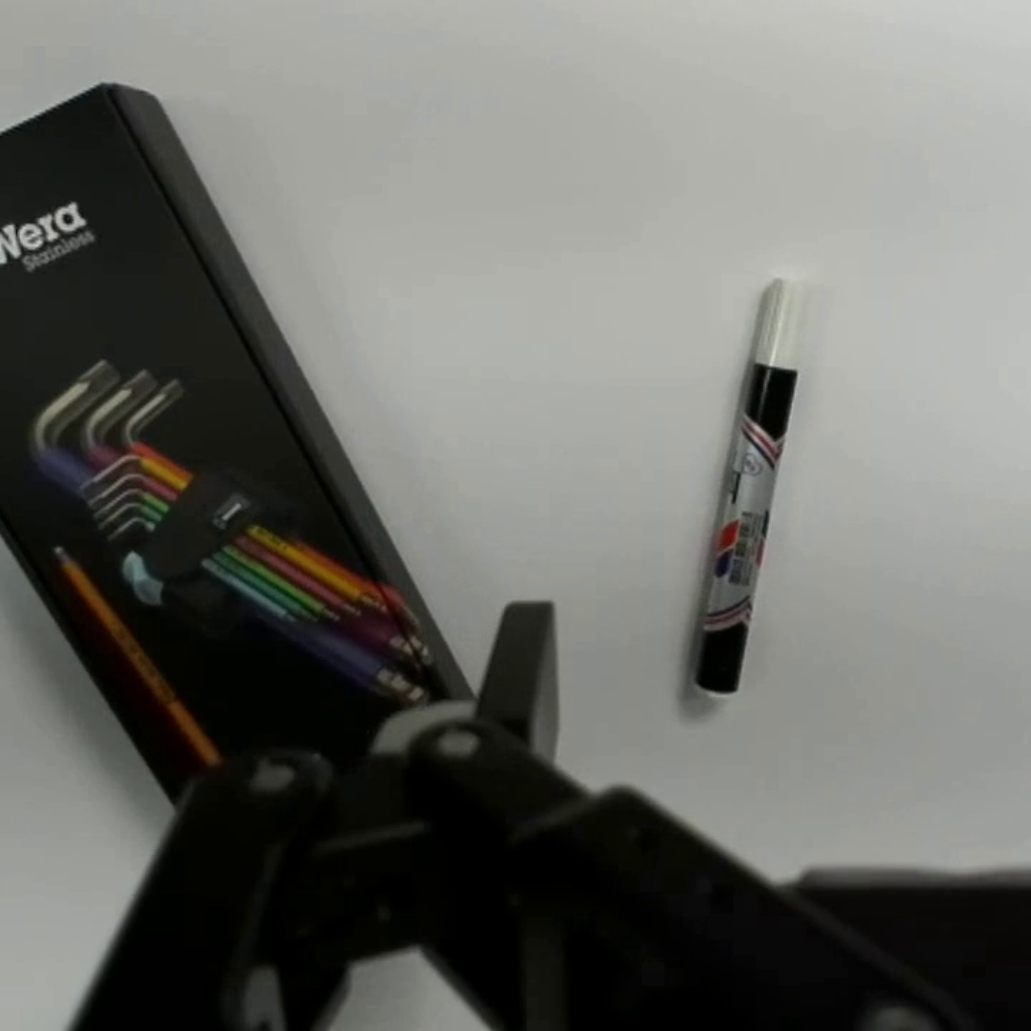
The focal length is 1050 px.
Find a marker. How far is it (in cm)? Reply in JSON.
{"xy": [746, 493], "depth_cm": 35.8}
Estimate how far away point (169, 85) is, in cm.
32.1
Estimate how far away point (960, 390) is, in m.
0.365
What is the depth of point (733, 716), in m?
0.387
